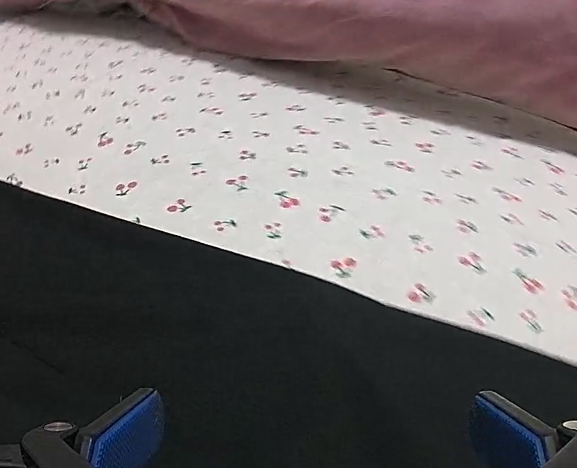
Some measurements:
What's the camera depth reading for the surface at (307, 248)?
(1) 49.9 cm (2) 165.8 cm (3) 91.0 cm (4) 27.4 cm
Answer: (4)
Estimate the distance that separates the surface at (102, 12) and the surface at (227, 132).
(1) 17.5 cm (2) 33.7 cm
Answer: (2)
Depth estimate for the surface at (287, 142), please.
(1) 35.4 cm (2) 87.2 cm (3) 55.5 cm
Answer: (1)
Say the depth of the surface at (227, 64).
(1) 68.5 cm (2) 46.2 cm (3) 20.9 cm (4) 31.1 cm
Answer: (2)
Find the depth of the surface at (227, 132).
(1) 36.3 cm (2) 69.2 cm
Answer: (1)
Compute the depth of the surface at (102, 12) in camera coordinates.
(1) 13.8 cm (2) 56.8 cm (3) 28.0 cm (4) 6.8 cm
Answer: (2)
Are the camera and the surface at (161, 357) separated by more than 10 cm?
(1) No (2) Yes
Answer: (2)
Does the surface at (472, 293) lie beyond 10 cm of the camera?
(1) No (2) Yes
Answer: (2)
